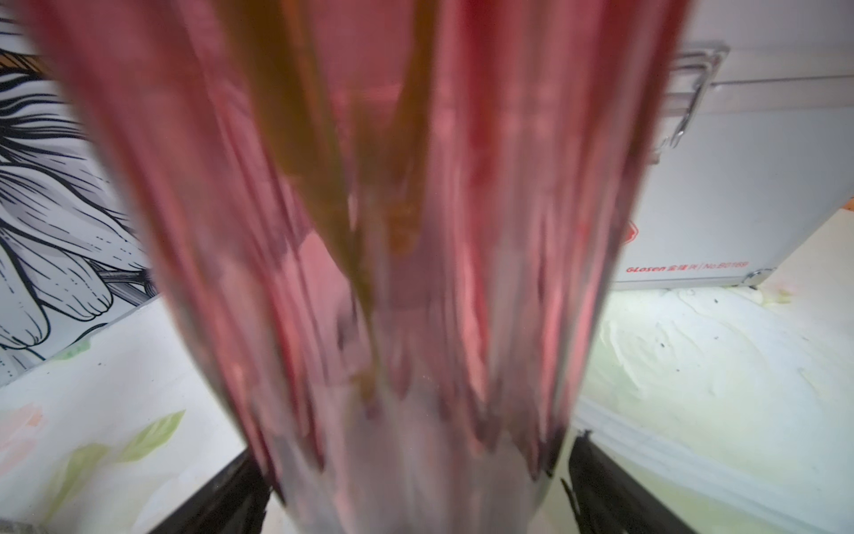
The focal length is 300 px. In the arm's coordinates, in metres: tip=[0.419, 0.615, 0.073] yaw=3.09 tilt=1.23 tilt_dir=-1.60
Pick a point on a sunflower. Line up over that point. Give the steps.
Sunflower: pixel (72, 258)
Spot straight below the gripper: (427, 490)
Error right in the picture ≈ -0.281 m
Error up in the picture ≈ 0.144 m
Picture right, in the arm's axes = (cos(yaw), sin(yaw)) = (cos(3.09), sin(3.09)) = (-0.999, 0.052)
Picture up, in the arm's axes = (-sin(yaw), cos(yaw)) = (-0.052, -0.999)
Move = error right · picture right + error up · picture up = -0.281 · (-0.999, 0.052) + 0.144 · (-0.052, -0.999) = (0.273, -0.158) m
New position = tip + move = (0.419, 0.615) + (0.273, -0.158) = (0.692, 0.457) m
Distance to move = √(0.273² + (-0.158)²) = 0.315 m
Lined up before the move (within 0.02 m)? 0.315 ≥ 0.02, so no
